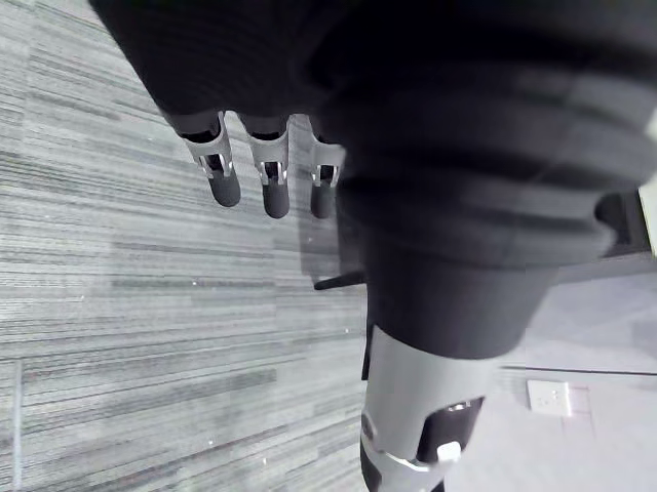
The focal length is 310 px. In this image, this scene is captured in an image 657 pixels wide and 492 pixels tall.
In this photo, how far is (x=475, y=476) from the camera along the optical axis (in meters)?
1.029

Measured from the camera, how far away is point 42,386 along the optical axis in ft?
1.487

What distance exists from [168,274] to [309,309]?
1.113ft

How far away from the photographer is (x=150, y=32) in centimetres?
6.4

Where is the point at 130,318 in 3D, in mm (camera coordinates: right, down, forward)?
(-360, 109, 538)

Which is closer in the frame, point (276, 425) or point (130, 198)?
point (130, 198)

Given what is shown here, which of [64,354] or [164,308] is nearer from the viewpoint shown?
[64,354]

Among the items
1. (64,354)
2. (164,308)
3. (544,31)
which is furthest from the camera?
(164,308)

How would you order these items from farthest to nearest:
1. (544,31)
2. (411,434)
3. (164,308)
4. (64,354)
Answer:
1. (164,308)
2. (64,354)
3. (411,434)
4. (544,31)

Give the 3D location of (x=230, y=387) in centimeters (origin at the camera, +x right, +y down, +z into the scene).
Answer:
(-22.5, 27.7, 64.8)

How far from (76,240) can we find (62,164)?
125 millimetres

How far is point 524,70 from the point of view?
4.0 centimetres

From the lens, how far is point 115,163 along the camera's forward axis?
21.41 inches

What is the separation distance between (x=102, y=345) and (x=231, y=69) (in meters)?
0.606

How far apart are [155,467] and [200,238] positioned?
0.420 meters

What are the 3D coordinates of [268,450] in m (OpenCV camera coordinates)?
(-0.156, 0.437, 0.694)

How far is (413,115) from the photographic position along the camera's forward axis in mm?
45

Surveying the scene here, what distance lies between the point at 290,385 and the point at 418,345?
29.38 inches

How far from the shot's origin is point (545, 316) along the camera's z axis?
0.863 metres

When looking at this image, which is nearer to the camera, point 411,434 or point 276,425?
point 411,434

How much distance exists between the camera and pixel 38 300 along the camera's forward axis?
1.516 ft

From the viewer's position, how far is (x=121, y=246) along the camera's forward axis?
21.06 inches

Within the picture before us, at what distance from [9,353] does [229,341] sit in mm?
328
